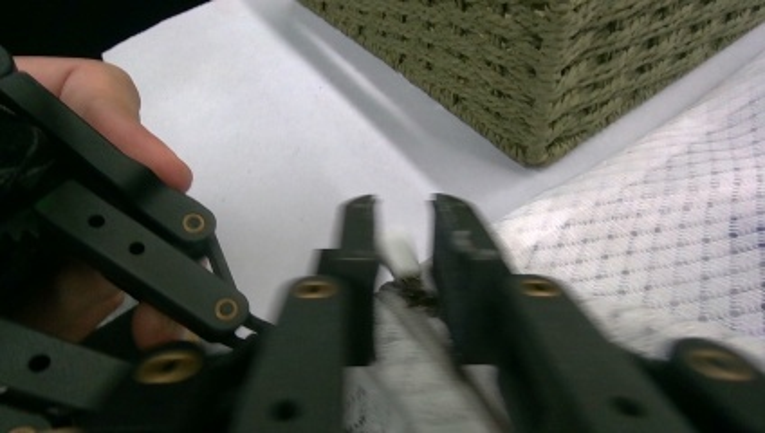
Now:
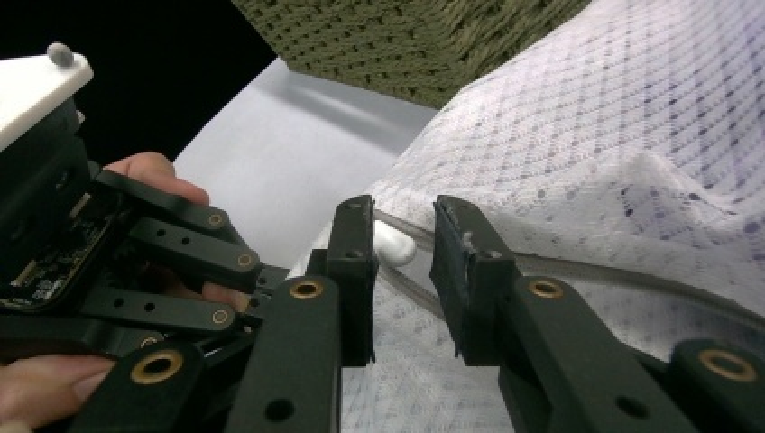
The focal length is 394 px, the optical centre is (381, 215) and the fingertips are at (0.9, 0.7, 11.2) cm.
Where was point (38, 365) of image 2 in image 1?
out of view
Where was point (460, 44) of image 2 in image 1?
[562, 85]
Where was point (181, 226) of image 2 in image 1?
[134, 219]
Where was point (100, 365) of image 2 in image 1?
out of view
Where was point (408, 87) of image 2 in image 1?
[454, 94]
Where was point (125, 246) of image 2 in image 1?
[21, 221]
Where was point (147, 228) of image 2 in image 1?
[72, 205]
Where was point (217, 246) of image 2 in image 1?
[187, 272]
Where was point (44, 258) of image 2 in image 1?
out of view
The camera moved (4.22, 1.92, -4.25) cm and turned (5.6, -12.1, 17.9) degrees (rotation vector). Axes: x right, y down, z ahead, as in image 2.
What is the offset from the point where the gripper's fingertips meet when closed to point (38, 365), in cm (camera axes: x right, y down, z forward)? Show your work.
Same point in image 1: out of view, so can't triangulate
Depth ~ 12.6 cm
Right of the camera = (x - centre x) * depth / focal length = (38 - 381) * 12.6 / 394 = -11.0 cm
Down from the camera = (y - centre y) * depth / focal length = (365 - 215) * 12.6 / 394 = 4.8 cm
Offset = (right, down, depth) - fingertips = (-11.0, 4.8, 12.6) - (0.9, 0.7, 11.2) = (-11.9, 4.1, 1.4) cm
Between the fingers? no
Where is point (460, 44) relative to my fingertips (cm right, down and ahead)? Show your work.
Same point in image 1: (562, 85)
Lens distortion: small
Corrected for the turn = (562, 85) rotated by (-5.6, 12.1, -17.9) degrees = (615, 48)
Disparity in x = 615 - 460 = 155 px
Pixels from centre = 615 - 381 = 234 px
Depth = (focal length * move right - pixels from centre * move ahead) / disparity = (394 * 4.22 - 234 * (-4.25)) / 155 = (1662.68 - (-994.5)) / 155 = 2657.18 / 155 = 17.1 cm
Right of the camera = (x - centre x) * depth / focal length = (460 - 381) * 17.1 / 394 = 3.4 cm
Down from the camera = (y - centre y) * depth / focal length = (44 - 215) * 17.1 / 394 = -7.4 cm
Offset = (right, down, depth) - fingertips = (3.4, -7.4, 17.1) - (0.9, 0.7, 11.2) = (2.5, -8.1, 5.9) cm
Between the fingers? no
